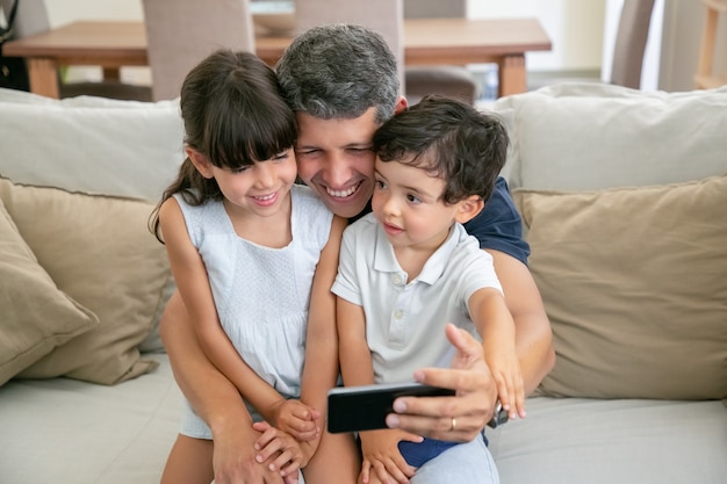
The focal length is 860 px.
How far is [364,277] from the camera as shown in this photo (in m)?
1.37

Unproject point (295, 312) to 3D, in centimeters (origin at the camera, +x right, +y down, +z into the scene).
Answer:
(-11, 12, 142)

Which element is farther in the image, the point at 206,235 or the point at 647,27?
the point at 647,27

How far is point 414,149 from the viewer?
1.26 metres

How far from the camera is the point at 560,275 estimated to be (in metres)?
1.74

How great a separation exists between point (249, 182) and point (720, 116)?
3.51 feet

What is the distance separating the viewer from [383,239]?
138 centimetres

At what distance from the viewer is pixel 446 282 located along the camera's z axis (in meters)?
1.33

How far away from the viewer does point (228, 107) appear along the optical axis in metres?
1.23

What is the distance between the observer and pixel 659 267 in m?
1.69

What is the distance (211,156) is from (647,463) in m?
0.93

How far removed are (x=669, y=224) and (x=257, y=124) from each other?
2.97 ft

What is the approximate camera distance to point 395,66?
1.35 metres

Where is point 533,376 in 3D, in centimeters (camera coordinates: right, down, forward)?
(26, 21, 133)

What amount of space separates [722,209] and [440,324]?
0.70 metres

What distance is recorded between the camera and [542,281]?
175 centimetres

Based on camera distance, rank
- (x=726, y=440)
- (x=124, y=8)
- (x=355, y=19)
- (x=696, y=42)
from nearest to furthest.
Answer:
(x=726, y=440) → (x=355, y=19) → (x=696, y=42) → (x=124, y=8)

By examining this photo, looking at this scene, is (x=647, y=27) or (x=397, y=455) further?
(x=647, y=27)

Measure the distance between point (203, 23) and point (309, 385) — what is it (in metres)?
2.18

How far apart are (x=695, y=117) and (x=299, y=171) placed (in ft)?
3.07

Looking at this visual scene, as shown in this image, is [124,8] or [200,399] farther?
[124,8]

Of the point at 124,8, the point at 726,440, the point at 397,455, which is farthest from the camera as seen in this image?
the point at 124,8

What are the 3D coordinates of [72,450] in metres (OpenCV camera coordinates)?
(-0.55, 0.40, 1.65)
